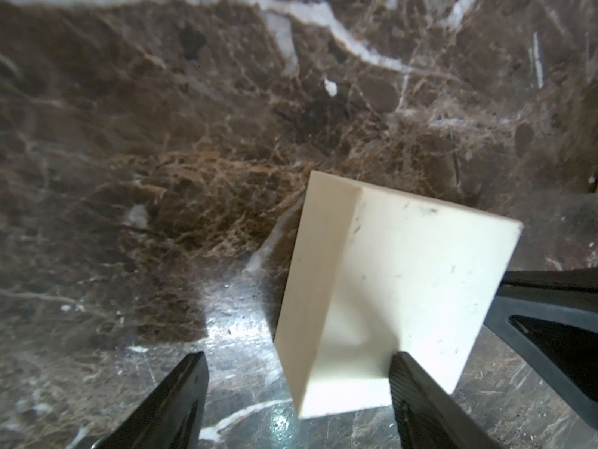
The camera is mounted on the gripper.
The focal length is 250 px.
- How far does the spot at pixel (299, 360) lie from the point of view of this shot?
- The camera is separated from the spot at pixel (299, 360) by 3.6 in.
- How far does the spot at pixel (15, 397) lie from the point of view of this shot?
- The camera is separated from the spot at pixel (15, 397) by 3.4 in.
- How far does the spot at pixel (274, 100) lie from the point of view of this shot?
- The camera is separated from the spot at pixel (274, 100) by 3.6 in.
